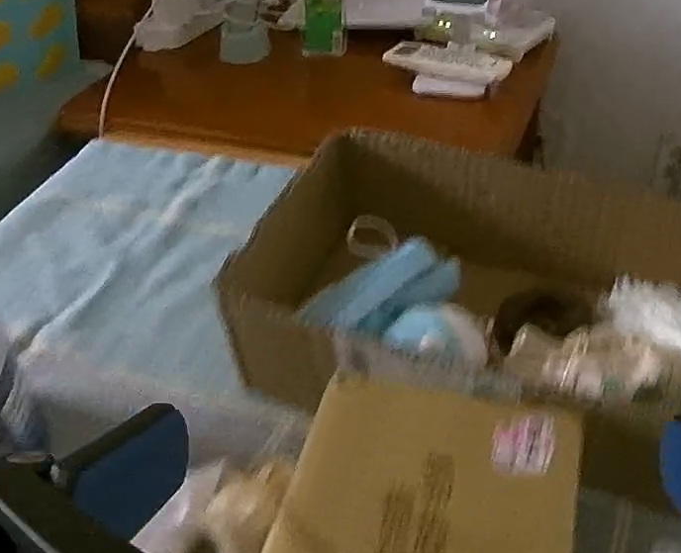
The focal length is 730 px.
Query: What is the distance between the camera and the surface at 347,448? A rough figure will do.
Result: 0.24 m
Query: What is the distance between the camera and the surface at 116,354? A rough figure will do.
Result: 0.37 m
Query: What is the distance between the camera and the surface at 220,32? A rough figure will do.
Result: 0.90 m
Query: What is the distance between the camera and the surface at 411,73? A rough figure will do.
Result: 0.78 m
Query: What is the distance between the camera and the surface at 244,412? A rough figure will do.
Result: 0.34 m
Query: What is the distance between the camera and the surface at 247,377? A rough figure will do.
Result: 0.34 m
